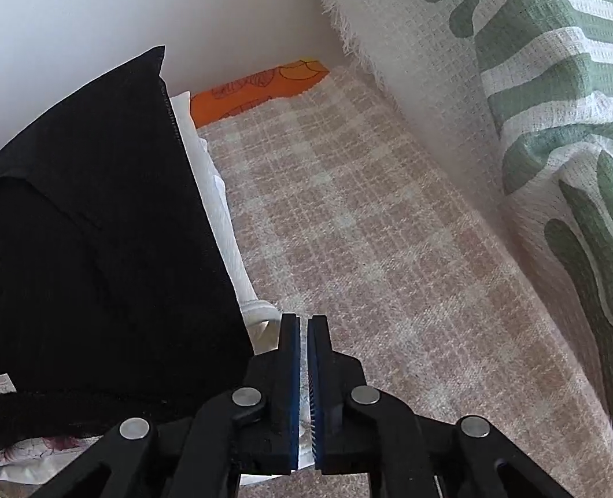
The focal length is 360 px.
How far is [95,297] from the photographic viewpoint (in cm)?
12.1

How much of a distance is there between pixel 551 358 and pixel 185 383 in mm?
182

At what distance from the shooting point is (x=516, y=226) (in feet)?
0.767

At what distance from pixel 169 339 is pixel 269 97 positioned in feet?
0.883

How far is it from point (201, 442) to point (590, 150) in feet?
0.772

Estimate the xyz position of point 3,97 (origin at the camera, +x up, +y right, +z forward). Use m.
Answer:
(0.176, -0.358, 0.281)

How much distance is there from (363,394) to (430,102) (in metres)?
0.270

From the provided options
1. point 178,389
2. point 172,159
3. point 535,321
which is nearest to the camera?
point 178,389

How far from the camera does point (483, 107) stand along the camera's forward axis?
237 millimetres

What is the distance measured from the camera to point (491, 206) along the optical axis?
0.830 feet

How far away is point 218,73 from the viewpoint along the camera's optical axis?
0.381 metres

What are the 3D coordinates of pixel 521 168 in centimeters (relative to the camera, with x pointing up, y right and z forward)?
(5.1, 13.9, 19.7)

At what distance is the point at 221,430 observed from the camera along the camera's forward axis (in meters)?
0.066

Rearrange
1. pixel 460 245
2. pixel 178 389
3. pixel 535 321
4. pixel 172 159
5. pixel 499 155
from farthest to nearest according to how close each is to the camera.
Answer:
pixel 499 155 > pixel 460 245 > pixel 535 321 > pixel 172 159 > pixel 178 389

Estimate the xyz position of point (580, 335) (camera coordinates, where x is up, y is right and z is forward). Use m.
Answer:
(-0.066, 0.204, 0.203)

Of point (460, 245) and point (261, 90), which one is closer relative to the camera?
point (460, 245)

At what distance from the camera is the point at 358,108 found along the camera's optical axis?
270 mm

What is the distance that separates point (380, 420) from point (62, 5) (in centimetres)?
43.1

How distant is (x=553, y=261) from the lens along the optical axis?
0.220 metres

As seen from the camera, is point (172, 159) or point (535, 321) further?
point (535, 321)

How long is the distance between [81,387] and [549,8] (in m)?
0.309

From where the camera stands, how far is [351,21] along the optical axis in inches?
11.02

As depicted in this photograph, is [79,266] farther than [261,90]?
No
